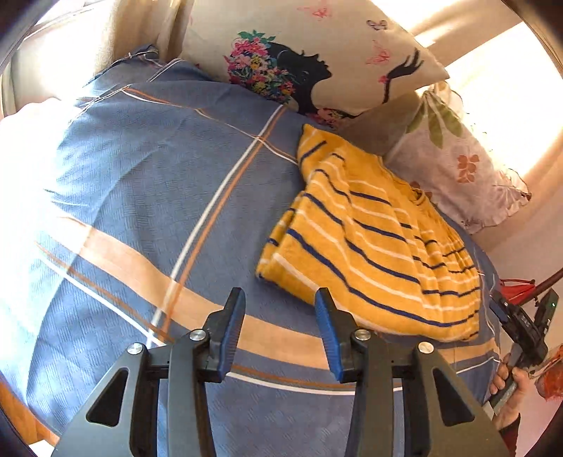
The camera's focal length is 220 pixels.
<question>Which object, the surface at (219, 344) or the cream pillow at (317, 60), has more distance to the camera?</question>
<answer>cream pillow at (317, 60)</answer>
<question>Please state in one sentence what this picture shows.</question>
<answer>The picture shows a yellow striped garment lying on a blue bed cover near two patterned pillows, with black gripper fingers in the foreground.</answer>
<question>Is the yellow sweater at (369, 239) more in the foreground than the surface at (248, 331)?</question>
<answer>No.</answer>
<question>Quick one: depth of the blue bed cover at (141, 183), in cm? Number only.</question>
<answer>15.8</answer>
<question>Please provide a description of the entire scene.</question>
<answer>A yellow garment with dark and white stripes lies partly folded on a bed with a blue striped cover. Two pale pillows with printed designs rest at the far side of the bed. Black gripper fingers extend into view from the bottom edge, and a hand holding a similar black device is visible at the right.</answer>
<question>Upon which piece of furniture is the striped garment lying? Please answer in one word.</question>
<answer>Bed</answer>
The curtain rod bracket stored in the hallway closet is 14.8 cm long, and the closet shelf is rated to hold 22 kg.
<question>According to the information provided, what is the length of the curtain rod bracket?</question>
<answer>14.8 cm</answer>
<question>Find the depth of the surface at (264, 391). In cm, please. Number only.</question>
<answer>12.2</answer>
